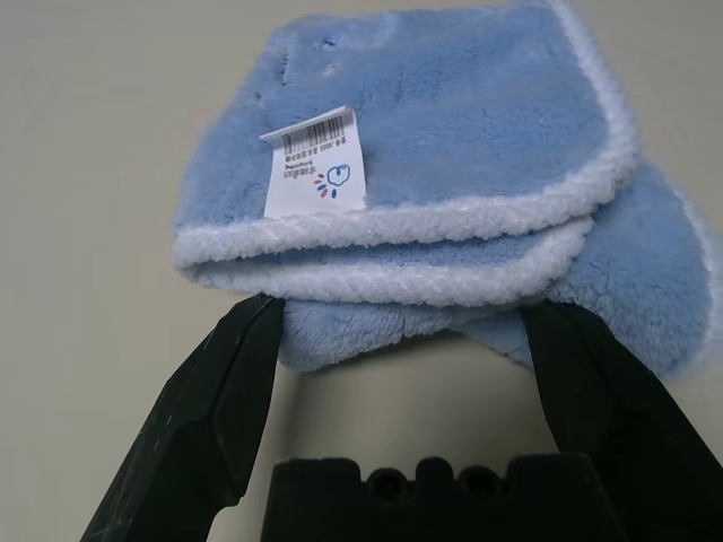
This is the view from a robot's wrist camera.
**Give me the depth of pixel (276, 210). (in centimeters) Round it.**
11

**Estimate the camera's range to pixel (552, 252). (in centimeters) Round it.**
10

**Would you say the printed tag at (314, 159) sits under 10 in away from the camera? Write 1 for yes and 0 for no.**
1

